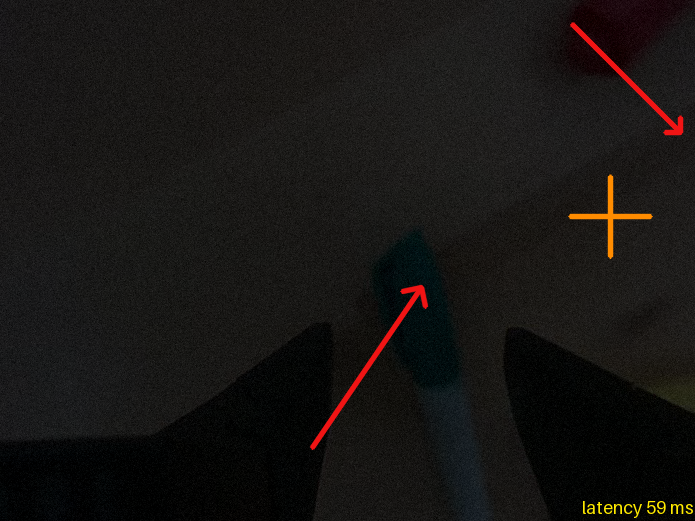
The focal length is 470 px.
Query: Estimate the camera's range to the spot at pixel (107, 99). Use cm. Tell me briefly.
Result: 9.6 cm.
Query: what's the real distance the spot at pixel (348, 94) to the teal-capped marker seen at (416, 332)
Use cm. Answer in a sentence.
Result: They're about 5.4 cm apart.
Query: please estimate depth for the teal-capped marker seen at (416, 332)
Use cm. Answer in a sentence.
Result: The teal-capped marker seen at (416, 332) sits about 10.5 cm away.
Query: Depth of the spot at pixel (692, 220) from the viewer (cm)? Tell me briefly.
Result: About 11.8 cm.
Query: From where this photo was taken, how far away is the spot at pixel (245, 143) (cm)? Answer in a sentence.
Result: It's 10.1 cm away.
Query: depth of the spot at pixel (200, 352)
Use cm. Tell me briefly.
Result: Maybe 11.0 cm.
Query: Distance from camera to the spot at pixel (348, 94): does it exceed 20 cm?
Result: nope
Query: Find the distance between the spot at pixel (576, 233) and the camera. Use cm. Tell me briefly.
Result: 11.5 cm.
